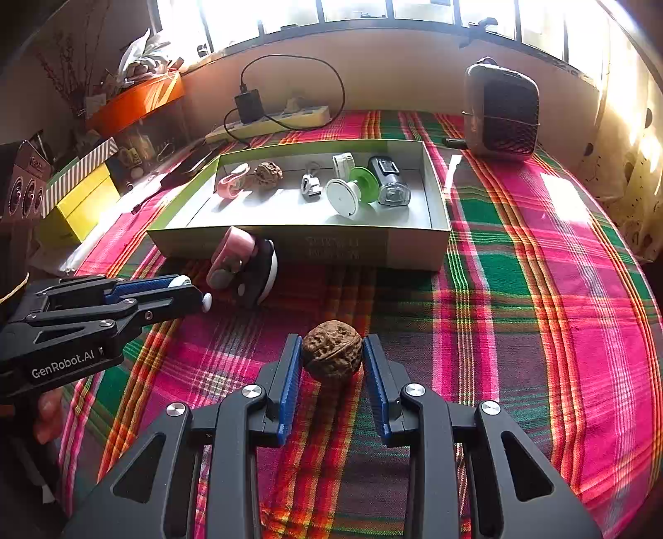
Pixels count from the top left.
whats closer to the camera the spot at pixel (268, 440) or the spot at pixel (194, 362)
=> It's the spot at pixel (268, 440).
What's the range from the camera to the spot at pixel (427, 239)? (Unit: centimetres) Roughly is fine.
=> It's about 14cm away.
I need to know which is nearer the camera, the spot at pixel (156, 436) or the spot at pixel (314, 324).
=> the spot at pixel (156, 436)
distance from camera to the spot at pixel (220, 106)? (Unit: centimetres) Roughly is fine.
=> Depth: 49cm.
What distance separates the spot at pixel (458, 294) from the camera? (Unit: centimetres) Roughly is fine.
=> It's roughly 15cm from the lens.
